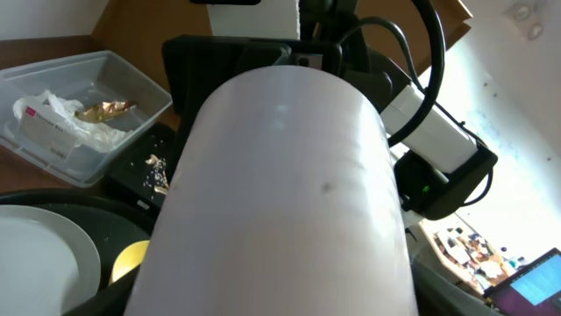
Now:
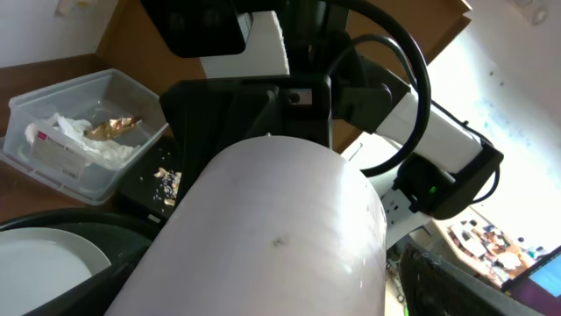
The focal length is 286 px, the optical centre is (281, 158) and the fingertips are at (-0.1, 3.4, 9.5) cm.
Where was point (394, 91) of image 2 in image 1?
[394, 82]
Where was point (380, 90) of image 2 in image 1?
[382, 78]
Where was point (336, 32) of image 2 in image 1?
[344, 13]
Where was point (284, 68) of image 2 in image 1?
[295, 33]
